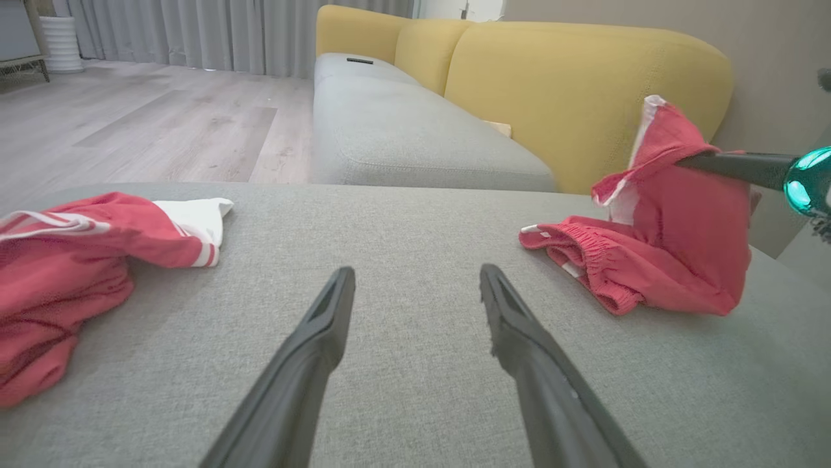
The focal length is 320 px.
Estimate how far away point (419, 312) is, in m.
0.24
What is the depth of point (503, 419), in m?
0.19
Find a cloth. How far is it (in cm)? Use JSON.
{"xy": [662, 257], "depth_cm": 28.3}
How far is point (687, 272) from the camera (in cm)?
28.3
